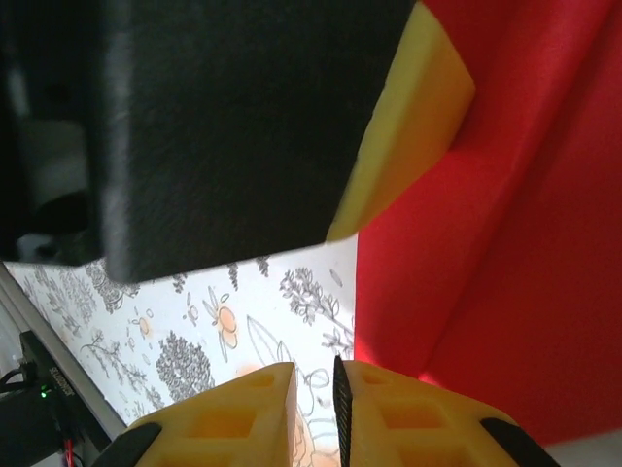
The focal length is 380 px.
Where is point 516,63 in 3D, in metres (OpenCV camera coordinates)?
(0.038, -0.032, 0.071)

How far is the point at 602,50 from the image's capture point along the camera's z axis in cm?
6.3

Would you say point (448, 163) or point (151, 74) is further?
point (448, 163)

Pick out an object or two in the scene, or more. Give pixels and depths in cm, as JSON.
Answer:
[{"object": "red paper plane", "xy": [496, 252], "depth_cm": 7.9}]

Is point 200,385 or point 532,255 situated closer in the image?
point 532,255

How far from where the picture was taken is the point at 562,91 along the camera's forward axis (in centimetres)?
6.7

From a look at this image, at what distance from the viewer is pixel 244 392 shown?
0.238 ft

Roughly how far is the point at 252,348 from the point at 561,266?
109 mm

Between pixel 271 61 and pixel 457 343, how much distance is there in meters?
0.075

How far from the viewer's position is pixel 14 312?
44.5 centimetres

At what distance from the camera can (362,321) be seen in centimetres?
10.7

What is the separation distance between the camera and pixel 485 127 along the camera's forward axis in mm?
78

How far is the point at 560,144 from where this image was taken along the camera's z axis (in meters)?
0.069

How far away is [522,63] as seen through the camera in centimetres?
7.0

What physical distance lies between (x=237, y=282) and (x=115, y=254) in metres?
0.090

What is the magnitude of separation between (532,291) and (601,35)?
47mm

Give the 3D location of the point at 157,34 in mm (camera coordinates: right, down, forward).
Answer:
(-16, -20, 38)

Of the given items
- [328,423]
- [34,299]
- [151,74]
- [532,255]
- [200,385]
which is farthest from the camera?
[34,299]
